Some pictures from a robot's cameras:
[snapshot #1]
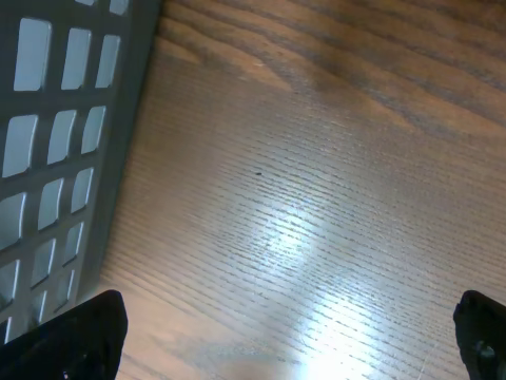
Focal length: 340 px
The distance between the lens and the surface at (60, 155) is 172 millimeters.
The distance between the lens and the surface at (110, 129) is 206 millimeters.
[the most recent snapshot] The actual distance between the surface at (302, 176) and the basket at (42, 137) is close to 135 millimeters.
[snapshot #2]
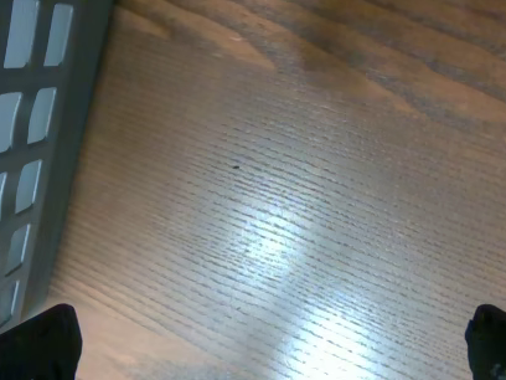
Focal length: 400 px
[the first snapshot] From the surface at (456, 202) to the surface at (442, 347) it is 100 millimeters.
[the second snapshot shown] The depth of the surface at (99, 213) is 254 millimeters.
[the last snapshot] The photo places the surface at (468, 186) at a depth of 192 millimeters.
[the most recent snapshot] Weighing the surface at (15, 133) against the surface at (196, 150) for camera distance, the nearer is the surface at (15, 133).
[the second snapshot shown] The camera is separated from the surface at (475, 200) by 193 millimeters.
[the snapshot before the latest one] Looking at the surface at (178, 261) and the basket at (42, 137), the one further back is the surface at (178, 261).
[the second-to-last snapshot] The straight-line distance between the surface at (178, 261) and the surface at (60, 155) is 119 millimeters.
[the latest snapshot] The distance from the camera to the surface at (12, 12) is 139 millimeters.
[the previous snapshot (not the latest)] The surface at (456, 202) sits 187 millimeters from the camera.
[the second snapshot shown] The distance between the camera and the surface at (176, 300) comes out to 257 millimeters.
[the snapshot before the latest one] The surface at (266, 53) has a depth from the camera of 201 millimeters.
